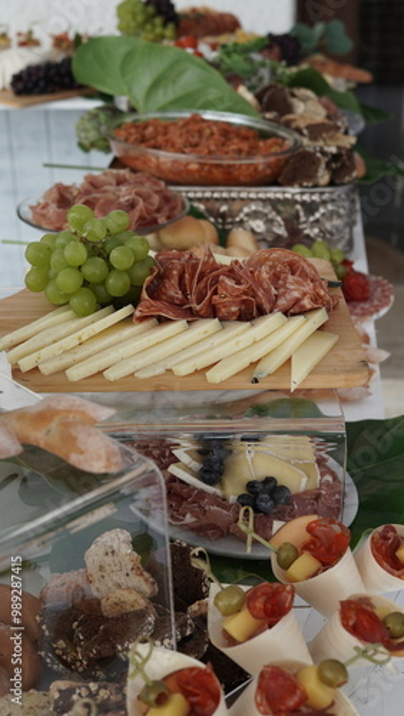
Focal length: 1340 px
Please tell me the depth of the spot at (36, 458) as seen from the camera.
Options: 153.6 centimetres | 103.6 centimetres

103.6 centimetres

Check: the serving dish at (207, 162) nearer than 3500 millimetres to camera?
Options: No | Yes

Yes

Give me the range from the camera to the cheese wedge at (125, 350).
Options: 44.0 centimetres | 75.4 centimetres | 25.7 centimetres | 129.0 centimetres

129.0 centimetres

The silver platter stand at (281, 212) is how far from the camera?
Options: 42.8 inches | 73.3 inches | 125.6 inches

73.3 inches

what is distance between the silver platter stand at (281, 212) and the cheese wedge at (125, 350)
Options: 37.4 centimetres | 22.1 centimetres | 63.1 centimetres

63.1 centimetres

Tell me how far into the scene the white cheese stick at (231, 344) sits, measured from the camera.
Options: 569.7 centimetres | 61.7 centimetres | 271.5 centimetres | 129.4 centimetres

129.4 centimetres

